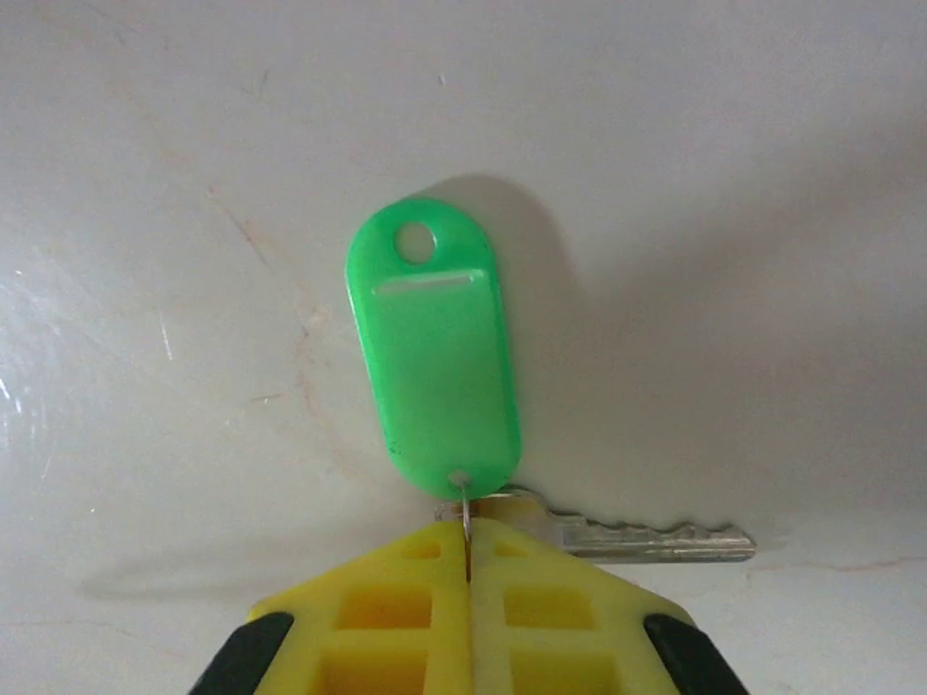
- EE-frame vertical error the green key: 40 mm up
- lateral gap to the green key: 7 mm left
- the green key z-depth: 85 mm
